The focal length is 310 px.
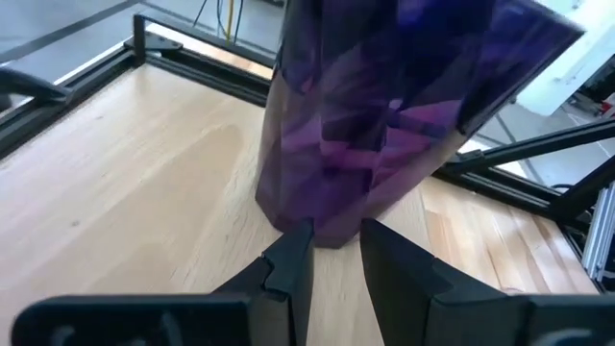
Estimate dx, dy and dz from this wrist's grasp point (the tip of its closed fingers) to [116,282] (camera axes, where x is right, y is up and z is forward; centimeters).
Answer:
(-15.8, -6.2, 12.6)

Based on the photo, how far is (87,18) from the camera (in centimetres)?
196.1

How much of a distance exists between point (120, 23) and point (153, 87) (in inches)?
84.37

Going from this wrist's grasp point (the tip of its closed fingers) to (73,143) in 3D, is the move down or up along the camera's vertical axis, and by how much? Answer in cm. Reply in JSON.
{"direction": "up", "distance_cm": 5.2}

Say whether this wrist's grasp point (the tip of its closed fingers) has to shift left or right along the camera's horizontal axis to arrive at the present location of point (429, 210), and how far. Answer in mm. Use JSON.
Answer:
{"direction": "right", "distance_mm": 160}

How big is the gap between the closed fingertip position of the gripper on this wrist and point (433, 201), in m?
0.393

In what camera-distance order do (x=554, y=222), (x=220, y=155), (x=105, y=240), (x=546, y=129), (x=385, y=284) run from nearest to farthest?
(x=385, y=284) → (x=105, y=240) → (x=220, y=155) → (x=554, y=222) → (x=546, y=129)

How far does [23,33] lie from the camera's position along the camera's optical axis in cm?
166.2

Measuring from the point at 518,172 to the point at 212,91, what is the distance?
22.02 inches

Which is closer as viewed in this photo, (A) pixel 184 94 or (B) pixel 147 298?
(B) pixel 147 298

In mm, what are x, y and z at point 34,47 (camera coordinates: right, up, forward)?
(-1436, 668, 1601)

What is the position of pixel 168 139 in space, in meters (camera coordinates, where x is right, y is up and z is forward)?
(-0.162, 0.041, 0.354)

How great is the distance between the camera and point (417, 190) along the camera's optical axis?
1.530 feet

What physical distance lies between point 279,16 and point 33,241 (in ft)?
10.666

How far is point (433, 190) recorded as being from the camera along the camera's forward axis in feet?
1.576

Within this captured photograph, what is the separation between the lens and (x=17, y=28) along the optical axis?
5.485ft

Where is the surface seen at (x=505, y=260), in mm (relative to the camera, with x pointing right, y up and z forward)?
(267, -116, 421)

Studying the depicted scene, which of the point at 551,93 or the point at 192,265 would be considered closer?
the point at 192,265

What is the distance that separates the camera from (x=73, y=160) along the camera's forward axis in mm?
297

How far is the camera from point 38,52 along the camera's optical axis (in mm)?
1582

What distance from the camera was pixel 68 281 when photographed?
0.739 ft

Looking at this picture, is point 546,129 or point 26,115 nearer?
point 26,115

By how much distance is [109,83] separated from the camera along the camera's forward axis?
38.4cm

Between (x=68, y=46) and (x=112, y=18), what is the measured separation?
1.600 feet

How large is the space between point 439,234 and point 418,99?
1.206 ft

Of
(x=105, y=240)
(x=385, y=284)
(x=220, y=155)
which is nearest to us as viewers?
(x=385, y=284)

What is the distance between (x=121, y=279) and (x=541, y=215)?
0.617 meters
